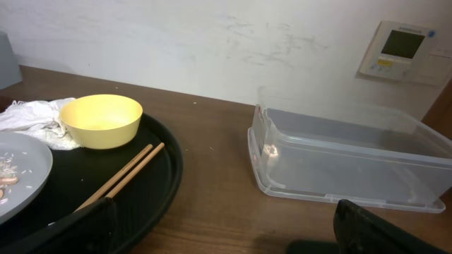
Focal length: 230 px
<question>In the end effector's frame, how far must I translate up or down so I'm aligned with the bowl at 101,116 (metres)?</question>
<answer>down 0.084 metres</answer>
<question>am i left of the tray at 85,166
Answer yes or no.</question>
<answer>no</answer>
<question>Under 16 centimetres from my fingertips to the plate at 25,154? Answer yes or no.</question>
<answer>no</answer>
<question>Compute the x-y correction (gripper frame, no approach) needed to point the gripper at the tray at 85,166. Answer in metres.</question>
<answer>left 0.198 metres, down 0.116 metres</answer>
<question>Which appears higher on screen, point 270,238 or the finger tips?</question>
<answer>the finger tips</answer>
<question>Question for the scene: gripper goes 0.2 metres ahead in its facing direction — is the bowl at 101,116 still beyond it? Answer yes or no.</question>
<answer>yes</answer>
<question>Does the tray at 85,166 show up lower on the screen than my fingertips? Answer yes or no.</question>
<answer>no</answer>
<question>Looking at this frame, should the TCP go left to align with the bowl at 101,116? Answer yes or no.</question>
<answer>yes</answer>
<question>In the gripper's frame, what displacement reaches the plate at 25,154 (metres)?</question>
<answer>left 0.277 metres, down 0.095 metres, forward 0.197 metres</answer>
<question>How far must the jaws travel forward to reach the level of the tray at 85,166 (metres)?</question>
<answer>roughly 0.197 metres</answer>
